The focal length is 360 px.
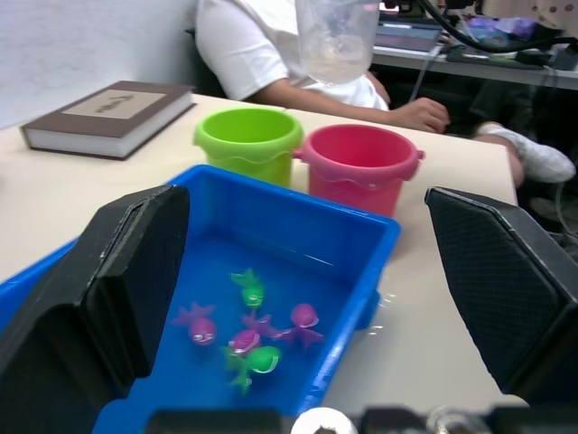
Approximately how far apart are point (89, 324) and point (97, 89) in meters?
0.809

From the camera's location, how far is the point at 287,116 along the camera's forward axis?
392mm

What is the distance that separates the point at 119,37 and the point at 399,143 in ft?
2.200

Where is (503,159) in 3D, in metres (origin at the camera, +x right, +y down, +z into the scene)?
(0.342, -0.087, 0.553)

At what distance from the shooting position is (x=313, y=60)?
1.372ft

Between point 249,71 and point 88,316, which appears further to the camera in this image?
point 249,71

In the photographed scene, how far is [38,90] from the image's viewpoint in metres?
0.634

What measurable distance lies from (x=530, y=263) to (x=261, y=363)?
0.200 metres

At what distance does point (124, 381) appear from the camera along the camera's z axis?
0.066 m

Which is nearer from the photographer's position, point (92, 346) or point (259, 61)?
point (92, 346)

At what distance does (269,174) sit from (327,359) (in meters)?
0.214

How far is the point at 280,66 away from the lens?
2.889 feet

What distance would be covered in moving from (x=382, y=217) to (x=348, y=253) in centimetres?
4.4

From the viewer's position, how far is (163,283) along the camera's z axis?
0.076 metres

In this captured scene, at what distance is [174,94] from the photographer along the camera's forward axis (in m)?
0.655

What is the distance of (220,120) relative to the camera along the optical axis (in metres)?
0.395

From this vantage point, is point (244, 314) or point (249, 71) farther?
point (249, 71)

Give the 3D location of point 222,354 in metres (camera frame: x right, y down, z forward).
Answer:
(-0.045, 0.098, 0.246)

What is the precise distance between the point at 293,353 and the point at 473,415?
0.209m

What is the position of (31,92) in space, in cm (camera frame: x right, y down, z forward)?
(-45.7, -21.7, 62.4)

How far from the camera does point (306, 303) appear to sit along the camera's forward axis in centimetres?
28.8

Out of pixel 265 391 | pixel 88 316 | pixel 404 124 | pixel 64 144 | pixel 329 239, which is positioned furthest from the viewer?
pixel 404 124

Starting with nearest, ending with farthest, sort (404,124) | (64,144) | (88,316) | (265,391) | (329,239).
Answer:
(88,316), (265,391), (329,239), (64,144), (404,124)
